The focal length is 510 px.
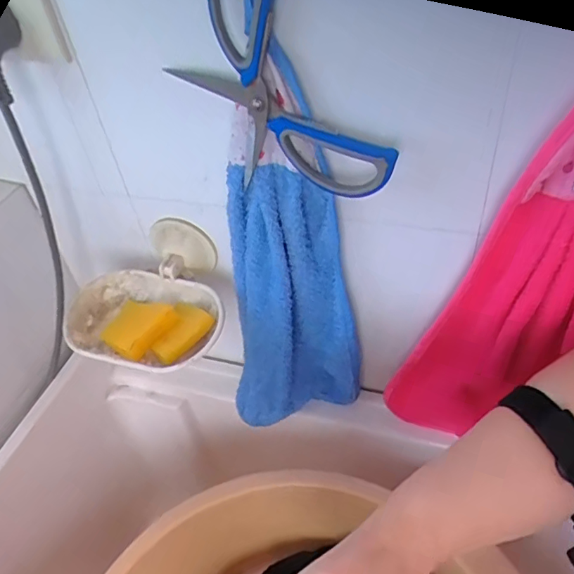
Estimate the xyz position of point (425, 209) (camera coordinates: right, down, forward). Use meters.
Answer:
(0.112, -0.063, 0.416)

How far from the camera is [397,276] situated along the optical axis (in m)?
0.457

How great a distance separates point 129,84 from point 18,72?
98 millimetres

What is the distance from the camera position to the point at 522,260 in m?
0.365

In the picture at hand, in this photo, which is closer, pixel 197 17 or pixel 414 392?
pixel 197 17

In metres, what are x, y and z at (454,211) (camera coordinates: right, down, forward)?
(0.135, -0.061, 0.416)

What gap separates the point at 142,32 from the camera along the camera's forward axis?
34.1 cm

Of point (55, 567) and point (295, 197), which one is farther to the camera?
point (55, 567)

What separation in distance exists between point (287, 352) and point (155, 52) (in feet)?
0.903

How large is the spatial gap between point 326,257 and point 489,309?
137mm

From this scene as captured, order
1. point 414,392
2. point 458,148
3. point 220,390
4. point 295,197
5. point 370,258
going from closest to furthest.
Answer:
point 458,148 → point 295,197 → point 370,258 → point 414,392 → point 220,390

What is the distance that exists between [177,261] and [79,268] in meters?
0.159

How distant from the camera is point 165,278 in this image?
0.475 meters

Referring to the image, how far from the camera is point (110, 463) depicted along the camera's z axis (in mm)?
647

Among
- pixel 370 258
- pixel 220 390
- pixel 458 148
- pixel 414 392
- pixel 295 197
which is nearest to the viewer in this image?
pixel 458 148

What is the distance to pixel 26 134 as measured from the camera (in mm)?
447

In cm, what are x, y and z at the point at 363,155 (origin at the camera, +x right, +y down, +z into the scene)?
(4.9, -8.4, 33.1)

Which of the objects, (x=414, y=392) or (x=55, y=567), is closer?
(x=414, y=392)

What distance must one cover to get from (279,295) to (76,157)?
0.711 feet

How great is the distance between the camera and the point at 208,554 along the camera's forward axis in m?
0.520

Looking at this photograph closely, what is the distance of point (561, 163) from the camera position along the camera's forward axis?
30.9 cm

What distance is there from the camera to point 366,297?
1.614 ft

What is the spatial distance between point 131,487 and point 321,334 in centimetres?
37.2
